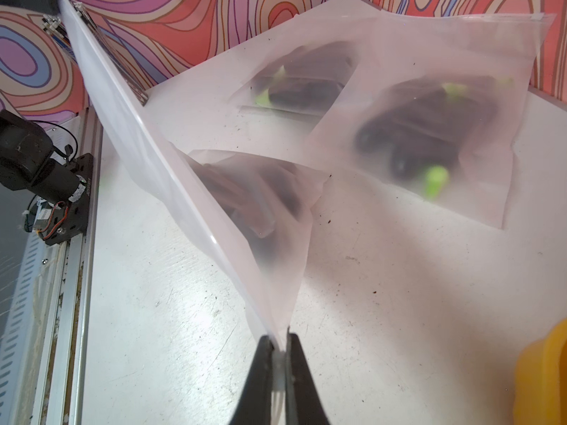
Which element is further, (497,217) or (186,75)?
(186,75)

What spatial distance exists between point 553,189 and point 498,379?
0.213 metres

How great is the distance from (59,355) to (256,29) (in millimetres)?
766

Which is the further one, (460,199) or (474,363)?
(460,199)

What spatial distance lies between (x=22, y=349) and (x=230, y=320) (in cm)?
30.3

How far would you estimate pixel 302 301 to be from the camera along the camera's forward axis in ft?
0.903

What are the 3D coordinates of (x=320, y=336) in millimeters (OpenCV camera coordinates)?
(39, 123, 254)

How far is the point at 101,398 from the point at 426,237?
41.5cm

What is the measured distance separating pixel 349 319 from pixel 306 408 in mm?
213

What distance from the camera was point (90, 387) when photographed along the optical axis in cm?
28.1

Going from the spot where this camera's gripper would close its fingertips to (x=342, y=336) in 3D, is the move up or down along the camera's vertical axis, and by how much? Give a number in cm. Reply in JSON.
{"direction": "down", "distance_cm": 7.0}

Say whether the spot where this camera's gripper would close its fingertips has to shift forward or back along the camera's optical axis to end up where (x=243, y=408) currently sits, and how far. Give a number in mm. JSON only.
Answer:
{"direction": "back", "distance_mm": 33}

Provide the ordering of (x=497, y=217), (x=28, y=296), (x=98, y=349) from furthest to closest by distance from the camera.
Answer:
1. (x=28, y=296)
2. (x=98, y=349)
3. (x=497, y=217)

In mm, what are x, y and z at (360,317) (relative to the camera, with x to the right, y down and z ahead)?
(82, 105, 255)

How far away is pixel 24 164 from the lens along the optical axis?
0.361 m

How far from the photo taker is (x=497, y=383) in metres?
0.208

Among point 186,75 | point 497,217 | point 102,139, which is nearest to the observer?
point 497,217

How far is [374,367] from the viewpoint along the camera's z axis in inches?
9.14

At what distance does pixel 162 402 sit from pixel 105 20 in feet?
2.326

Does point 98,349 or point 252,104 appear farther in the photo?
point 252,104

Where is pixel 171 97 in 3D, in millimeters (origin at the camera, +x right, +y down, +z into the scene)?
(-267, -253, 563)

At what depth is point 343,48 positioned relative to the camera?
42.6 centimetres

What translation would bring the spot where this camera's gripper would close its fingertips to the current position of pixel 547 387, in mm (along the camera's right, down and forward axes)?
(171, 55, 60)

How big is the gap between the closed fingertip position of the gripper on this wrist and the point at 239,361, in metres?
0.200

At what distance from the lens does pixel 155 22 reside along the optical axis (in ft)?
1.868

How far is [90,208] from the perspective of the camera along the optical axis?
1.429ft

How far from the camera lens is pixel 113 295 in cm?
33.5
